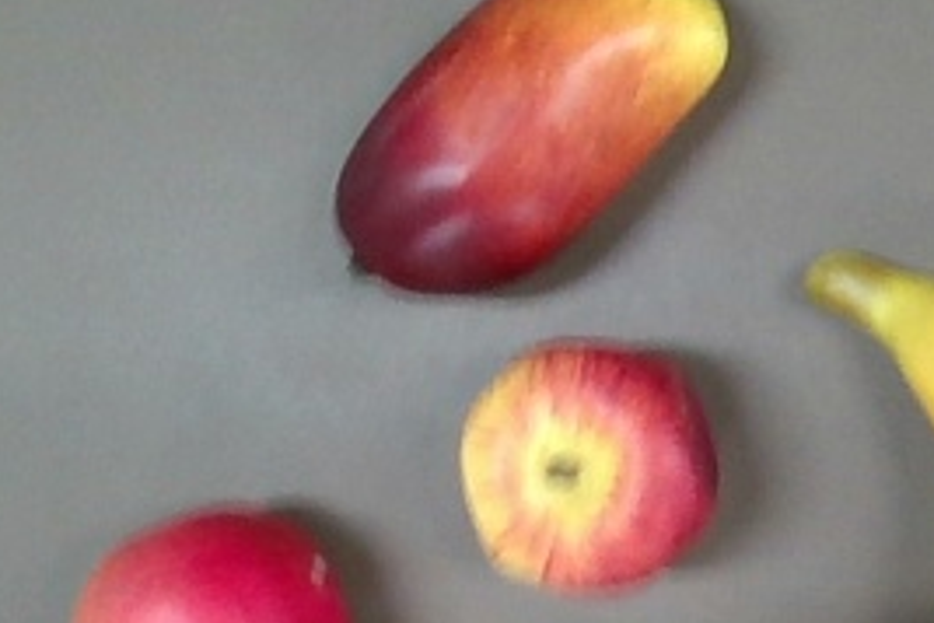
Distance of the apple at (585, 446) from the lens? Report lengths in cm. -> about 35.2 cm
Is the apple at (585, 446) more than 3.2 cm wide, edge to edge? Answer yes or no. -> yes
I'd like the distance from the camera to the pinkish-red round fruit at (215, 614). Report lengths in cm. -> about 37.9 cm
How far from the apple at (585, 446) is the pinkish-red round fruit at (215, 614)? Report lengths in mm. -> about 117 mm
